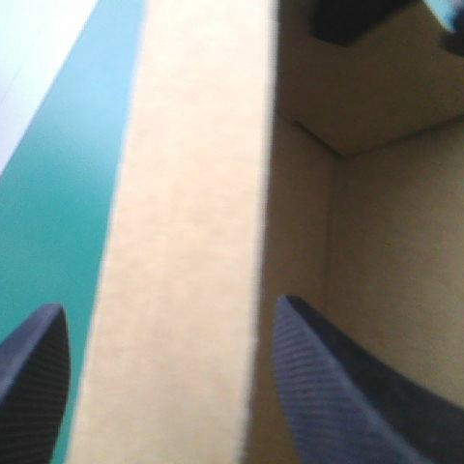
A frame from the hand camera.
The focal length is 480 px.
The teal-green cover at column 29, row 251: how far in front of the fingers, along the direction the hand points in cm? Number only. 36.5
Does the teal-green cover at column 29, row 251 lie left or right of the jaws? left
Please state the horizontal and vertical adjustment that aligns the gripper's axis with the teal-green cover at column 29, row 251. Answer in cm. 14.3 to the left, 15.4 down
